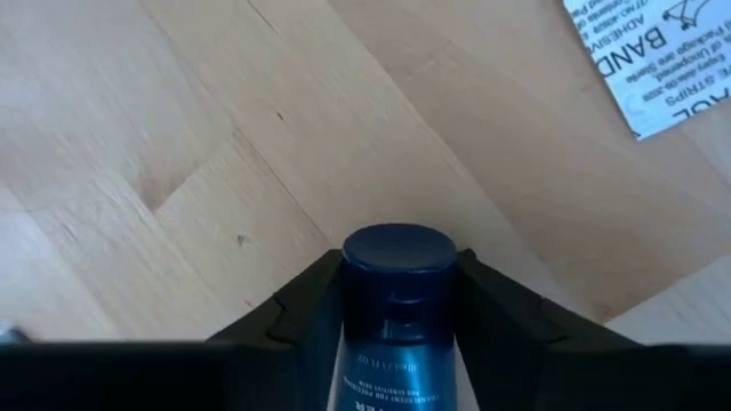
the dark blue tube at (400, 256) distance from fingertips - 1.9 cm
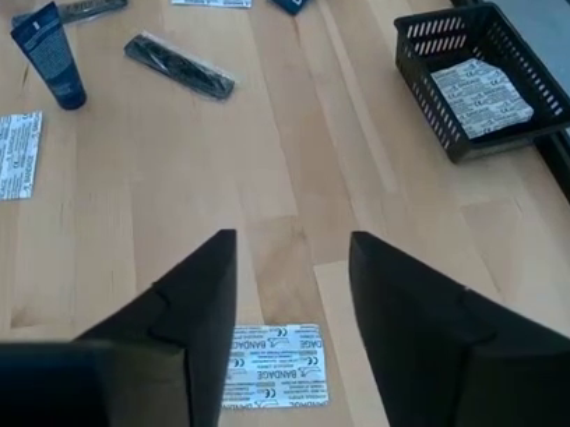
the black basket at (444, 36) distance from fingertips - 43.1 cm
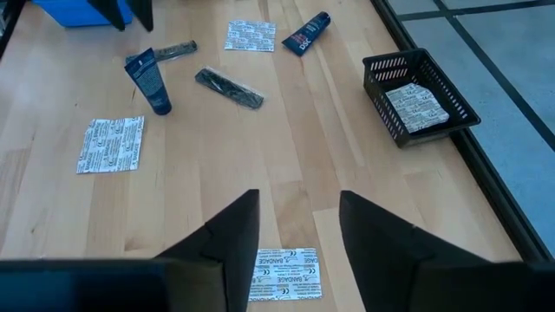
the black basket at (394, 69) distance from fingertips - 43.1 cm
